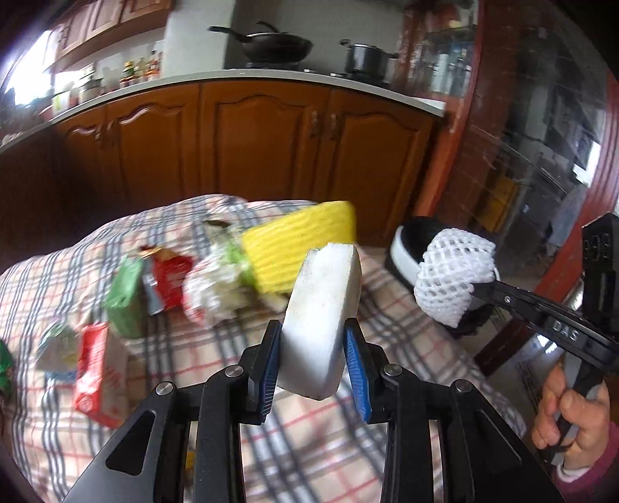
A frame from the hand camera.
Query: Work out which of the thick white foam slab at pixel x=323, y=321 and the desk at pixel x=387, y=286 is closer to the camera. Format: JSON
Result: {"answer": "thick white foam slab"}
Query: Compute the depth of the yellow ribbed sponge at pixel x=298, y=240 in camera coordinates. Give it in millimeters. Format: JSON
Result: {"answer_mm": 206}
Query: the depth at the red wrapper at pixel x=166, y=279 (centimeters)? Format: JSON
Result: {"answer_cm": 22.5}
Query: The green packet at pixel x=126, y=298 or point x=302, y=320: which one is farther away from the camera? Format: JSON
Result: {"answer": "green packet at pixel x=126, y=298"}
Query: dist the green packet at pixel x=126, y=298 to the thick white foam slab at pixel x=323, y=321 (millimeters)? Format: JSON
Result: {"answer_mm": 204}
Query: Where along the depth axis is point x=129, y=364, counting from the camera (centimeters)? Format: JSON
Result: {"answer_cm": 17.7}
